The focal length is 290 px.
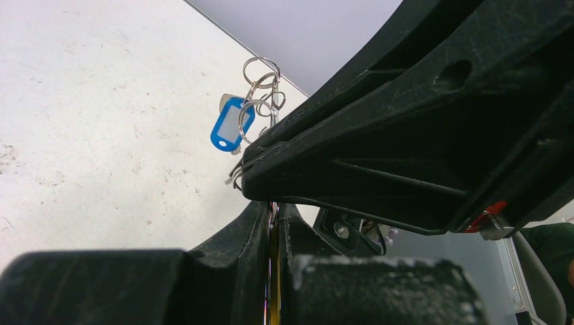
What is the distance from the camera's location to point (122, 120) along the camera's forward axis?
1.331 ft

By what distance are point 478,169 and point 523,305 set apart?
822 mm

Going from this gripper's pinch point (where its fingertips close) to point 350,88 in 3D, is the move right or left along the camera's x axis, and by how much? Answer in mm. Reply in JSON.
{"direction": "right", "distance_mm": 28}

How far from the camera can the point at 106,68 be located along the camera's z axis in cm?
44.6

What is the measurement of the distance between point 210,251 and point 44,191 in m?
0.330

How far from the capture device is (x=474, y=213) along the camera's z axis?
0.102 m

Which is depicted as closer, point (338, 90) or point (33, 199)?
point (338, 90)

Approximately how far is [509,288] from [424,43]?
83.2cm

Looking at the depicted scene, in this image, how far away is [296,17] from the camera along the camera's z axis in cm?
68.2

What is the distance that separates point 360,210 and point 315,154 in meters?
0.034

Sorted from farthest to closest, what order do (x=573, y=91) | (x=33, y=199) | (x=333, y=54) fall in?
(x=333, y=54) → (x=33, y=199) → (x=573, y=91)

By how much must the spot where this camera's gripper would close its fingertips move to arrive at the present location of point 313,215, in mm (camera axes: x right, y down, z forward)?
(51, 66, 341)

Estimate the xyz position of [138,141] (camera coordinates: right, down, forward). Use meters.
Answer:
(-0.202, -0.034, 0.401)

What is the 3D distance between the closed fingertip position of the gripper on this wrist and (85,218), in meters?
0.269

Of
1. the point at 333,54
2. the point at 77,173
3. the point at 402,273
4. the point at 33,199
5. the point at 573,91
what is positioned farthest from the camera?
the point at 333,54

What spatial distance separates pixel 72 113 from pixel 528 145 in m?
0.456

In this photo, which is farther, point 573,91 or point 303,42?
point 303,42

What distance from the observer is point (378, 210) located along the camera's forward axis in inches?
4.47

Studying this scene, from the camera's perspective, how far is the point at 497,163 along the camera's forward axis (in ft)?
0.275

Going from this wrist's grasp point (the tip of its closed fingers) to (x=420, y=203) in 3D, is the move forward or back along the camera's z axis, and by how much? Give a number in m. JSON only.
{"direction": "back", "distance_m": 0.036}

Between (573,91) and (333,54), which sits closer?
(573,91)

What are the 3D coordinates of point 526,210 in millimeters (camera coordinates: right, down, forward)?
(79, 15, 94)

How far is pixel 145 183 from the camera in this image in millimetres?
369

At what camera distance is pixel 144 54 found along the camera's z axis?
505 millimetres

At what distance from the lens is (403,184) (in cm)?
10.1

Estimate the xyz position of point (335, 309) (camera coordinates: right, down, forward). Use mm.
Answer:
(5, 15, 30)
